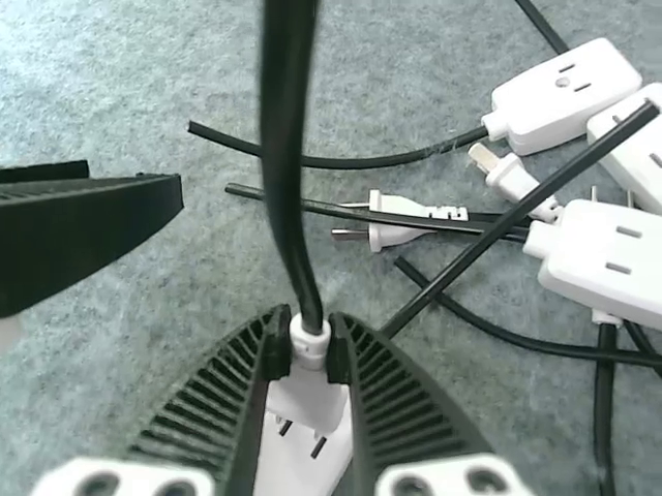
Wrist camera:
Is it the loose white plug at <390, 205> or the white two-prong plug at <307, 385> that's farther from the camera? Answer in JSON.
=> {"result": "loose white plug"}
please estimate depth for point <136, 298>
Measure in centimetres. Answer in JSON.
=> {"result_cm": 19.9}
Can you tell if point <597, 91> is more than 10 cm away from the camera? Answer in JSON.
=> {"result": true}
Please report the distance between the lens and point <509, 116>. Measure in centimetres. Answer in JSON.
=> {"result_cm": 19.1}
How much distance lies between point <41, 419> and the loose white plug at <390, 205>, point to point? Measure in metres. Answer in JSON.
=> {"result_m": 0.159}
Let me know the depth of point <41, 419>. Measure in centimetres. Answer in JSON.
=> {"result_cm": 18.0}
